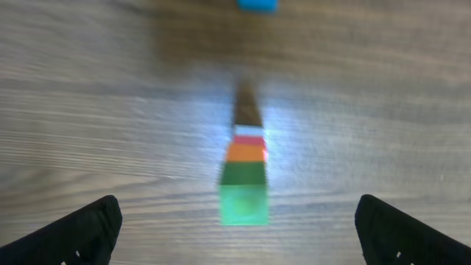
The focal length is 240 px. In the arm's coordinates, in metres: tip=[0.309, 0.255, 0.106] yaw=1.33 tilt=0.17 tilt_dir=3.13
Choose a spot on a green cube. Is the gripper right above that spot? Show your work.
Green cube: at (243, 204)
Going straight down, the gripper lands at: (238, 170)
Gap right in the picture ≈ 0.003 m
Gap up in the picture ≈ -0.013 m
Picture right, in the arm's axes = (cos(yaw), sin(yaw)) = (cos(1.33), sin(1.33)) = (0.238, 0.971)
Picture up, in the arm's axes = (-sin(yaw), cos(yaw)) = (-0.971, 0.238)
Move = gap right · picture right + gap up · picture up = 0.003 · (0.238, 0.971) + (-0.013) · (-0.971, 0.238) = (0.013, 0.000) m
Goal = tip + move = (0.309, 0.255) + (0.013, 0.000) = (0.322, 0.255) m
Distance to move = √(0.013² + 0.000²) = 0.013 m
Lined up (within 0.02 m)? 0.013 < 0.02, so yes
